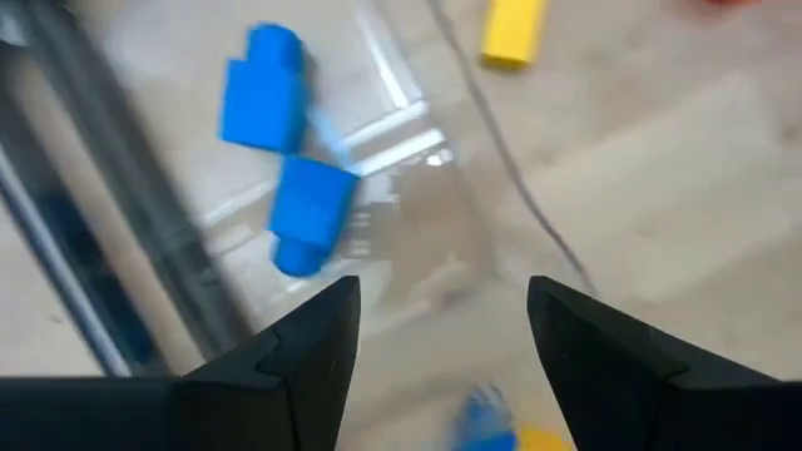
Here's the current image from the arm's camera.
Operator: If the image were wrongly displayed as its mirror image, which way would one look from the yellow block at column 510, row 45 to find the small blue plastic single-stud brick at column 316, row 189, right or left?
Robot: right
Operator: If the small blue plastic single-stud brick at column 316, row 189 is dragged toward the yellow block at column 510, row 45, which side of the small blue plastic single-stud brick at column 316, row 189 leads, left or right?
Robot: right
